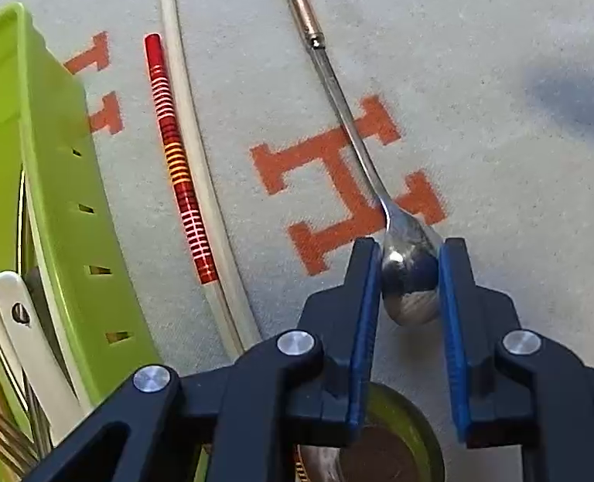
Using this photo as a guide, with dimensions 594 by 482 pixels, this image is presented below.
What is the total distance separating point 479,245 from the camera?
0.137 metres

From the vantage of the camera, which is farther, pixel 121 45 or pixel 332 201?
pixel 121 45

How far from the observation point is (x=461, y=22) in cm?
14.1

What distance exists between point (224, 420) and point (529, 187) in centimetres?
11.4

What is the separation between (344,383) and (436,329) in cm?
6.6

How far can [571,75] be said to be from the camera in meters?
0.133

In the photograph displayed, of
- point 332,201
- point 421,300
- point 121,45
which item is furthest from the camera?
point 121,45

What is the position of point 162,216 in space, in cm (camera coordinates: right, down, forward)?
(-4.6, -0.6, 15.9)

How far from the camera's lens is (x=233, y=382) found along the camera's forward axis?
0.079 metres

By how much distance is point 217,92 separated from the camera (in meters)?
0.158

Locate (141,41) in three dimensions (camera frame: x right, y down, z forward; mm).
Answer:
(-64, -72, 166)

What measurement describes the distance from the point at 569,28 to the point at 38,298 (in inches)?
8.12

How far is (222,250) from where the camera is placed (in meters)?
0.150

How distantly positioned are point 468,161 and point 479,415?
8.9 centimetres

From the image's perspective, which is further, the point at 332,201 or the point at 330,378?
the point at 332,201

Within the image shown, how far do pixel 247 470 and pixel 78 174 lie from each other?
0.118 m

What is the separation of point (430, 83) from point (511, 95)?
0.090 feet

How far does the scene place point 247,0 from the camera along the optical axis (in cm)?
15.8

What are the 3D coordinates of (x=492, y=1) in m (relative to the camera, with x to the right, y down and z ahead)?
(0.066, -0.083, 0.139)

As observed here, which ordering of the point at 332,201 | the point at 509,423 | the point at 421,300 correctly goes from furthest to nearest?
the point at 332,201
the point at 421,300
the point at 509,423

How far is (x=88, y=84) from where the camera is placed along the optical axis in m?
0.170

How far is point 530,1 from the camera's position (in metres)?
0.137

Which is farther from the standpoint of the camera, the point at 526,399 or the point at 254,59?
the point at 254,59
